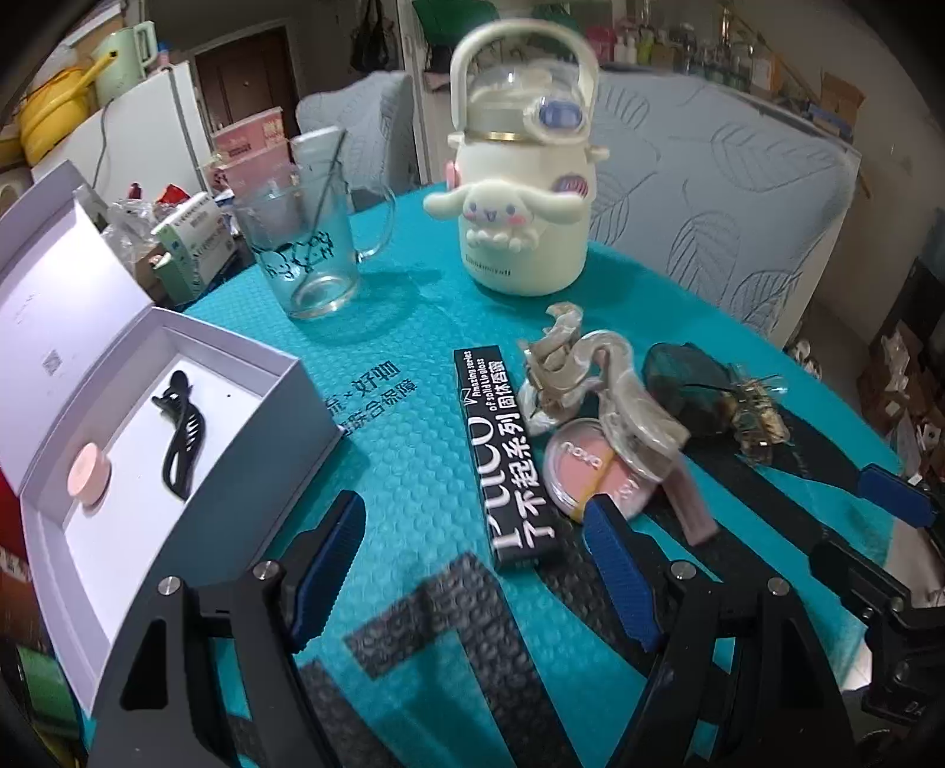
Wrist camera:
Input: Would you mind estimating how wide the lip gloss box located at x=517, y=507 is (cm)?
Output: Looks like 2.6 cm.
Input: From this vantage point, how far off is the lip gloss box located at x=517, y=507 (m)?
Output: 0.140 m or so.
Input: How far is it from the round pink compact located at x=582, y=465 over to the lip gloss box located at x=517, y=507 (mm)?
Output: Somewhere around 39 mm.
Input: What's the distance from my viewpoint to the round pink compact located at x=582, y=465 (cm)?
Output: About 15.8 cm.
